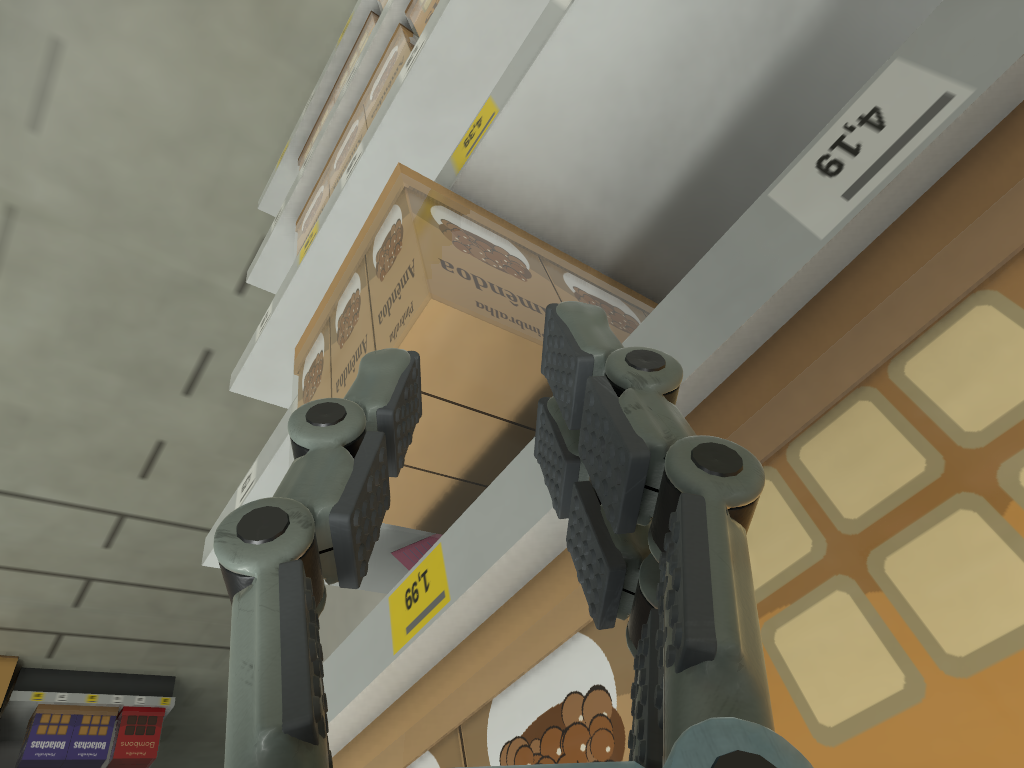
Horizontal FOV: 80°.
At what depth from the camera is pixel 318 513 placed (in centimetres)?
10.0

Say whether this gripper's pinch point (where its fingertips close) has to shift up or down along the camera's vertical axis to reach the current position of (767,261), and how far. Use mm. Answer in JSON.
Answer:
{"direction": "up", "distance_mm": 46}

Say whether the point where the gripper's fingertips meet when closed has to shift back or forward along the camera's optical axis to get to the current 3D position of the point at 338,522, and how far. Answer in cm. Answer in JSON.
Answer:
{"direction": "back", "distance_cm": 4.6}

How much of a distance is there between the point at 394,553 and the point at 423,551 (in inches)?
1.44

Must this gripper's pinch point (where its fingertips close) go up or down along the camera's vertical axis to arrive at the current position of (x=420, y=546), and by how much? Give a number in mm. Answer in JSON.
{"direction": "down", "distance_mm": 200}

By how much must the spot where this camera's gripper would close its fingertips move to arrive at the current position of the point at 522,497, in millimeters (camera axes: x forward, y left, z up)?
(130, -12, -47)

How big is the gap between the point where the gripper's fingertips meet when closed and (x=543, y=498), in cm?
12.8

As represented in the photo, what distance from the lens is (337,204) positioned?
2.516 ft

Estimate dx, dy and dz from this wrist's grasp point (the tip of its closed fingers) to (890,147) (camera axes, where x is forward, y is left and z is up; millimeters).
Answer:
(42, -123, 76)

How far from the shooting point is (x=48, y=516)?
6.584 ft

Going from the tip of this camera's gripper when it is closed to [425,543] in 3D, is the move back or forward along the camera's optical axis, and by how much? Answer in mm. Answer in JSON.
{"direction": "forward", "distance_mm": 624}

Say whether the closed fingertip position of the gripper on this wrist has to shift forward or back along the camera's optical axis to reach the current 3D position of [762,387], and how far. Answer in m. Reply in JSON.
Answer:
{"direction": "forward", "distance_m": 0.070}

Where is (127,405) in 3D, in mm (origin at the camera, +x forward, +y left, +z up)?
(1791, 1122, -63)

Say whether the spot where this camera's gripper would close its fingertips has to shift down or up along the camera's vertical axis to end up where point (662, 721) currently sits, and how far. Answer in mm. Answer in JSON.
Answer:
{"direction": "down", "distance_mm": 38}

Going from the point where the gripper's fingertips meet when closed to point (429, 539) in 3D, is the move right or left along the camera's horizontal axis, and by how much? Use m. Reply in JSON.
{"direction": "left", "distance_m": 0.096}

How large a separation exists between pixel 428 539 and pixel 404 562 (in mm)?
53

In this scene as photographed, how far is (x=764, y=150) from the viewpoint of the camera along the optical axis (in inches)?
20.14

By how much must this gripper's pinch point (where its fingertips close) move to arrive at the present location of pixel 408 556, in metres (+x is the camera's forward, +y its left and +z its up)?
(0.635, 0.124, -0.215)

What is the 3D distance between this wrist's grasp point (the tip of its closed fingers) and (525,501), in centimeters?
13.7

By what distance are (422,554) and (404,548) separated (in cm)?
2.9
